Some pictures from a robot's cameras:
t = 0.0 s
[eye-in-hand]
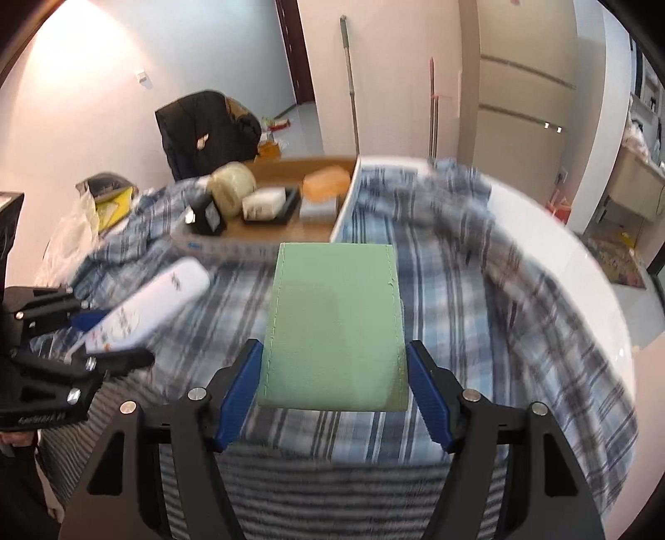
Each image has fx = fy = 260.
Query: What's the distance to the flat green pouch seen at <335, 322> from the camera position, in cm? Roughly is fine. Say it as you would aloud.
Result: Twelve centimetres.
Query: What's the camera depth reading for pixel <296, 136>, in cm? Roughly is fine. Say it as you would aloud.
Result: Two hundred fifty-two centimetres.
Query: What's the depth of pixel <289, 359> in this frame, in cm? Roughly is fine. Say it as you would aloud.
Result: Eleven centimetres.
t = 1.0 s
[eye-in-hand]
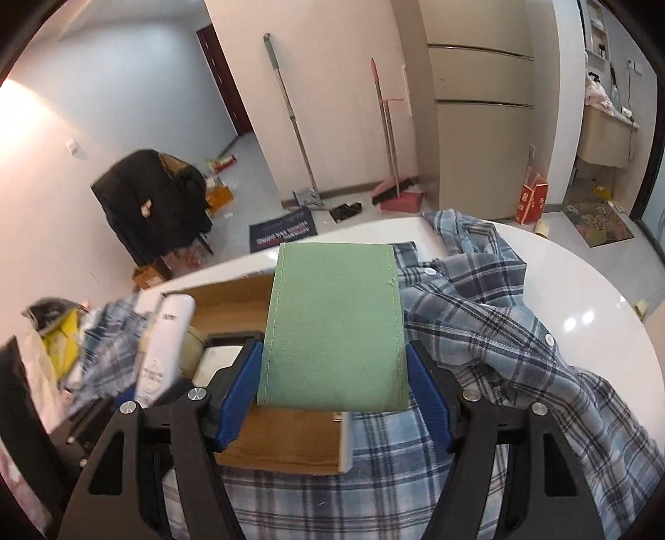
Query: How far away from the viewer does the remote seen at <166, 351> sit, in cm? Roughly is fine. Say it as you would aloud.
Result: Sixteen centimetres.
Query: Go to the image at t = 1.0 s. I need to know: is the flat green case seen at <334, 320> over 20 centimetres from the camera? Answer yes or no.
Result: No.
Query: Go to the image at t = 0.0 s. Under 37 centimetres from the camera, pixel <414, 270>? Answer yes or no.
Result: Yes.
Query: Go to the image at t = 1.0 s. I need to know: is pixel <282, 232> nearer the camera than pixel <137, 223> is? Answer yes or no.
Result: No.
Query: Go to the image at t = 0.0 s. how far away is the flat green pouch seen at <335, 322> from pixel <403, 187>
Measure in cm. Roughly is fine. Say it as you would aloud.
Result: Twenty-six centimetres.
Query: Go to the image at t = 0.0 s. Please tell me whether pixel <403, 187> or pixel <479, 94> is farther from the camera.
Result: Pixel <479, 94>.
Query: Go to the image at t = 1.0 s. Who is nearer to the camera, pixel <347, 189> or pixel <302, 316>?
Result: Pixel <302, 316>.
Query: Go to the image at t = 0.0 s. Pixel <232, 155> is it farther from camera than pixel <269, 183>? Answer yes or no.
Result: Yes.
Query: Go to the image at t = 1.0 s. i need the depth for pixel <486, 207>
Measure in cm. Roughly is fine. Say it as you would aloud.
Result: One hundred seventeen centimetres.
